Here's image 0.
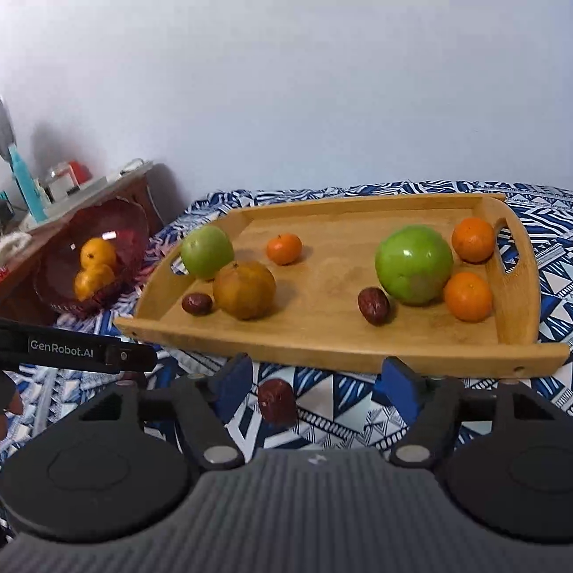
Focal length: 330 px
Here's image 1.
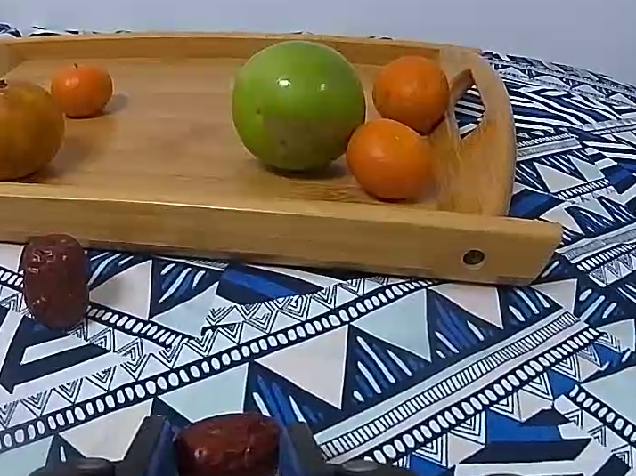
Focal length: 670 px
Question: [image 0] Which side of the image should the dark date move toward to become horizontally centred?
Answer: Left.

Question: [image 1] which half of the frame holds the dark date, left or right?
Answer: Left.

